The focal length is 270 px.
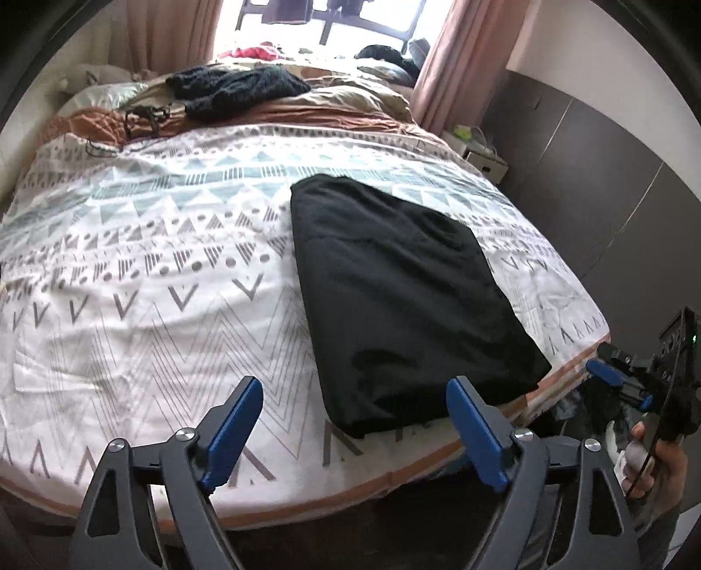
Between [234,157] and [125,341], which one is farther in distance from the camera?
[234,157]

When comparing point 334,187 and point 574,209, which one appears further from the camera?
point 574,209

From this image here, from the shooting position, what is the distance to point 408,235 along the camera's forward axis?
0.341 metres

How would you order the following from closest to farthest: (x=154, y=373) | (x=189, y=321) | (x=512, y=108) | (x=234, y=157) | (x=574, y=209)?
1. (x=154, y=373)
2. (x=189, y=321)
3. (x=234, y=157)
4. (x=574, y=209)
5. (x=512, y=108)

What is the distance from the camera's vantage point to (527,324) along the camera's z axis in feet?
1.250

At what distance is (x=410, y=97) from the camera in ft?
4.427

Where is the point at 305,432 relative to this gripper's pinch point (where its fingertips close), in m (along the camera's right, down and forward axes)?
(-0.039, 0.074, 0.080)

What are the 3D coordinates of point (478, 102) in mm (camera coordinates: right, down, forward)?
(900, -1441, 1350)

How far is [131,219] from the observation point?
323 mm

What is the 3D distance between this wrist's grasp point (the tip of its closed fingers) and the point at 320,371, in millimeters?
99

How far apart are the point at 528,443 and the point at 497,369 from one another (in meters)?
0.211

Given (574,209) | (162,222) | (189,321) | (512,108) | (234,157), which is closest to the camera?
(189,321)

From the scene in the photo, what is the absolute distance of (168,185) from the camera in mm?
400

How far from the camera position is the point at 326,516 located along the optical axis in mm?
186

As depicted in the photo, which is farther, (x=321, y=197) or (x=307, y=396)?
(x=321, y=197)

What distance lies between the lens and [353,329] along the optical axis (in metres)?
0.233

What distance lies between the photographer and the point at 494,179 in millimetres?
1511

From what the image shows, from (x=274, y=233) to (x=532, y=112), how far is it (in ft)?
6.386

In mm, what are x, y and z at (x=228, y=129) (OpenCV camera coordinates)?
(-346, -497, 586)

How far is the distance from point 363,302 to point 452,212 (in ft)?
1.441

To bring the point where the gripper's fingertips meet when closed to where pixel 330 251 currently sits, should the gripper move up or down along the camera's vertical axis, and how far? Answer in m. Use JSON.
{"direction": "up", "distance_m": 0.093}

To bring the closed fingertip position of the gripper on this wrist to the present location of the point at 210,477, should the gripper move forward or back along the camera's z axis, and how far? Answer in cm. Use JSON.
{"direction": "back", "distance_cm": 7.2}

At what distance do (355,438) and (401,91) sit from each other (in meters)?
1.900

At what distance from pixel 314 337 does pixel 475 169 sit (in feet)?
3.300

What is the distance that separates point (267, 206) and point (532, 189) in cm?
170.4

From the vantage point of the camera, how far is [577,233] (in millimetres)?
1110

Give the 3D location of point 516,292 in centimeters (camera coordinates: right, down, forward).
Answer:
(30.4, -2.4, 43.0)
